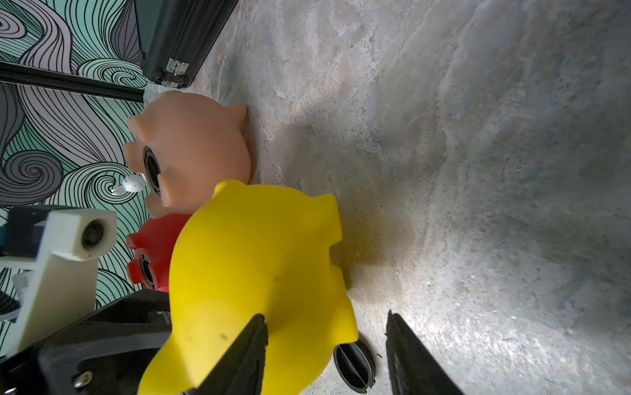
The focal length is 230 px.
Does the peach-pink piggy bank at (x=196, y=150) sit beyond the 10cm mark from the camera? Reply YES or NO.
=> YES
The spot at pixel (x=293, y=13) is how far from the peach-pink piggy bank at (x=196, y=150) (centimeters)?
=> 14.1cm
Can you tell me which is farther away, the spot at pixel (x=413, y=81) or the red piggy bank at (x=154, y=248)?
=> the red piggy bank at (x=154, y=248)
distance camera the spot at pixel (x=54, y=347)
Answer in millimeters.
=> 132mm
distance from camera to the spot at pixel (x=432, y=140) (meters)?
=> 0.129m
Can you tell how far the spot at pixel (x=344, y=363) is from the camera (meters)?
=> 0.181m
